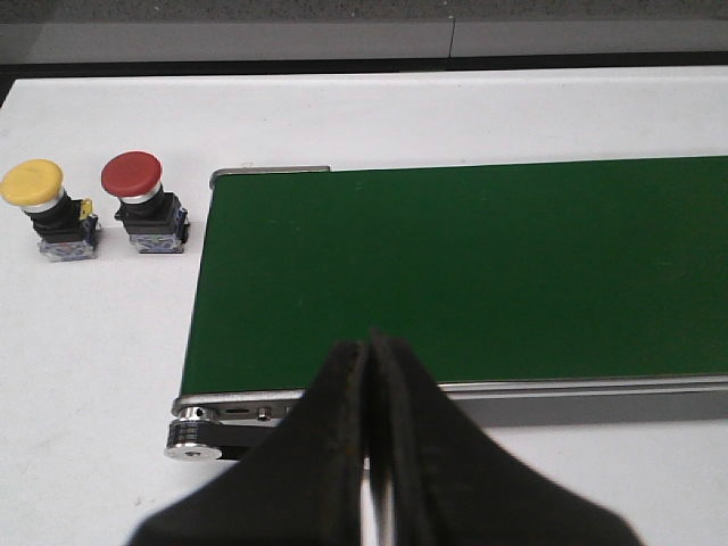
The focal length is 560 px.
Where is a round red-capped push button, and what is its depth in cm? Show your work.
Location: (132, 173)
Edges: (101, 174), (160, 174)
Size in pixels = 160 − 101 = 59 px
True size ≈ 3.7 cm
Distance from the camera = focal length × true size ÷ size in pixels = 560 × 3.7 ÷ 59 = 35.1 cm
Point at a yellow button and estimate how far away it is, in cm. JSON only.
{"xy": [29, 184], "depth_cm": 35.9}
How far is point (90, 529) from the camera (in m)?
0.311
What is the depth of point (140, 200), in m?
0.367
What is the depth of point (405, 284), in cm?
32.1
